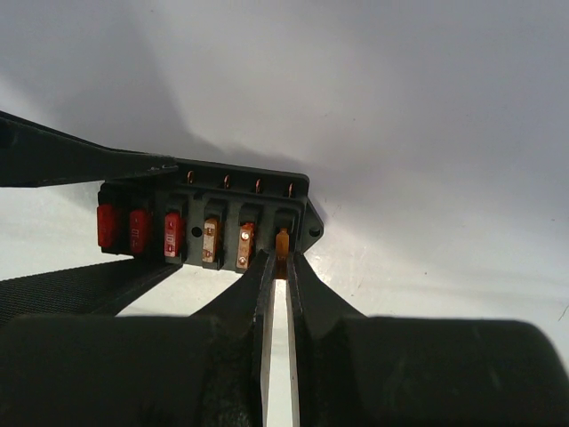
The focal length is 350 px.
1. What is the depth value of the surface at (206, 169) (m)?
0.164 meters.
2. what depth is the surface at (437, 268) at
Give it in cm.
18.0 centimeters.
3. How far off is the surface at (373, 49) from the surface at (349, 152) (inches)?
1.8 inches.
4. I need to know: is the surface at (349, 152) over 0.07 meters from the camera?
Yes.
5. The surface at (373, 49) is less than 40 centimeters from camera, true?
Yes.
